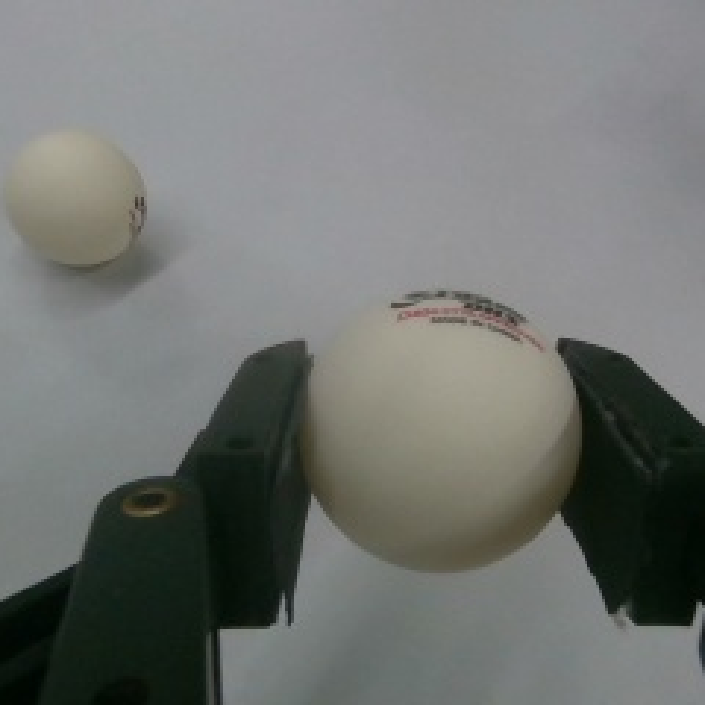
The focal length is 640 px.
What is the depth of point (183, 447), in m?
0.177
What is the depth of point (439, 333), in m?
0.074
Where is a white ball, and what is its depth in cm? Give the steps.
Pixel: (442, 430)
Edge pixels: (442, 292), (442, 568)
Span in the image = 568 − 292 = 276 px
Actual span ≈ 3.3 cm
Depth = focal length × actual span / span in the image = 640 × 3.3 / 276 = 7.7 cm
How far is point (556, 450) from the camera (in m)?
0.074
